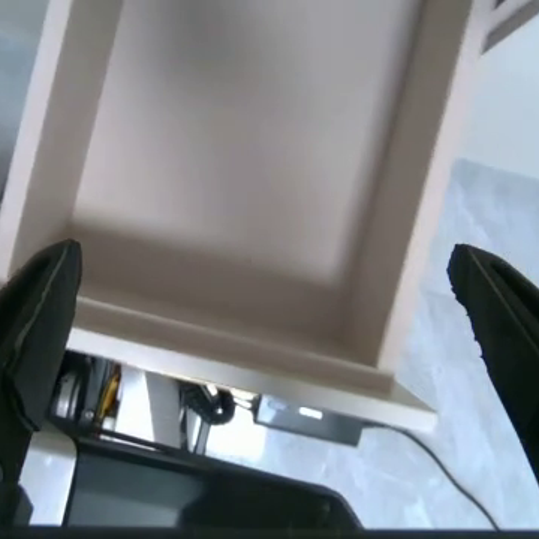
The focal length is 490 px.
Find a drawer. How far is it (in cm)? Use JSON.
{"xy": [240, 129], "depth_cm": 54.6}
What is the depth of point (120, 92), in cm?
53.5
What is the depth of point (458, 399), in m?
0.887
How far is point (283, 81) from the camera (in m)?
0.542
